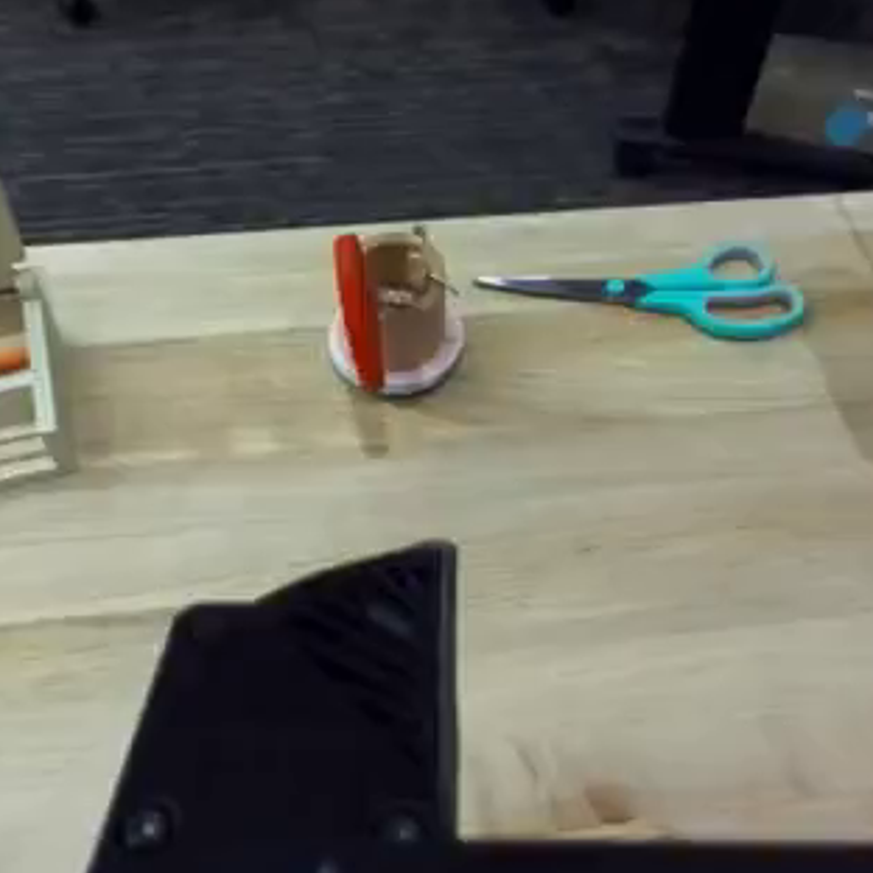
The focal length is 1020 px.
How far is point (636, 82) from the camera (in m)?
2.161
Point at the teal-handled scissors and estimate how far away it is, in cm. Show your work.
Pixel: (742, 306)
Edges: (513, 292), (798, 292)
Apparent size = 798 - 513 = 285 px
Actual size ≈ 18.2 cm
Depth = focal length × actual size / apparent size = 1020 × 18.2 / 285 = 65.1 cm
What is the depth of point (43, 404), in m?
0.542
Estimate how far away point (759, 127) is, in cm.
197.6
